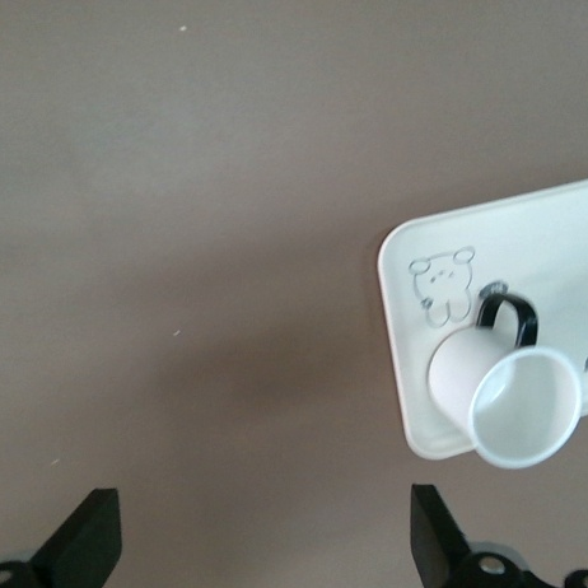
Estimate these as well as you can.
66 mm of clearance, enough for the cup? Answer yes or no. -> No
